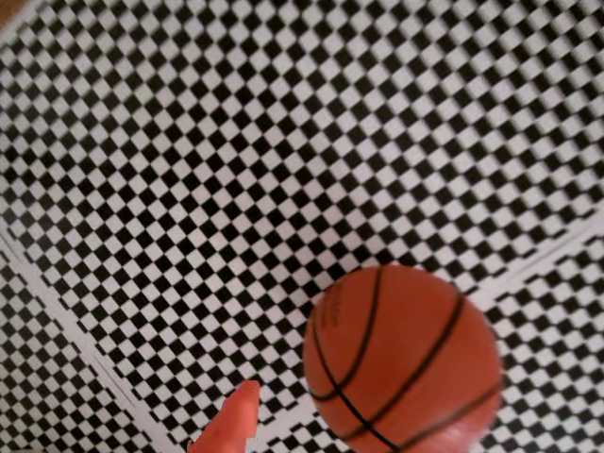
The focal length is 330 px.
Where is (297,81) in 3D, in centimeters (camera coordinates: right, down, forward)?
(-0.1, -6.0, 13.3)

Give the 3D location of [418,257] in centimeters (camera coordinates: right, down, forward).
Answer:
(5.2, 1.1, 14.3)

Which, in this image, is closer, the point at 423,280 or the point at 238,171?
the point at 423,280

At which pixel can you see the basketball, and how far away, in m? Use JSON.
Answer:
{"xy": [403, 359], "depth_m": 0.093}

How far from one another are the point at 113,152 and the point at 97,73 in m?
0.032

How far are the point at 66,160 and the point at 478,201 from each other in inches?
6.96

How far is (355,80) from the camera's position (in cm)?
13.2

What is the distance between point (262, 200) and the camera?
0.463 ft

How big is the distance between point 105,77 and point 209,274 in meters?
0.092

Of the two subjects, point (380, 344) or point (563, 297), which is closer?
point (380, 344)

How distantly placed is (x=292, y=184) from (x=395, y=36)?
70 millimetres

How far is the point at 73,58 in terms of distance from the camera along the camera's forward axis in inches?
5.27

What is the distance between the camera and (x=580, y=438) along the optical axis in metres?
0.152

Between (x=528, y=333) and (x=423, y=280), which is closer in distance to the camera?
(x=423, y=280)

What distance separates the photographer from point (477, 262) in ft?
0.467

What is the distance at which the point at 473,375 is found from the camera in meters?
0.093

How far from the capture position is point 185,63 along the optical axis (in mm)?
133

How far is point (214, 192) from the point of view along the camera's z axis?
14.2 cm
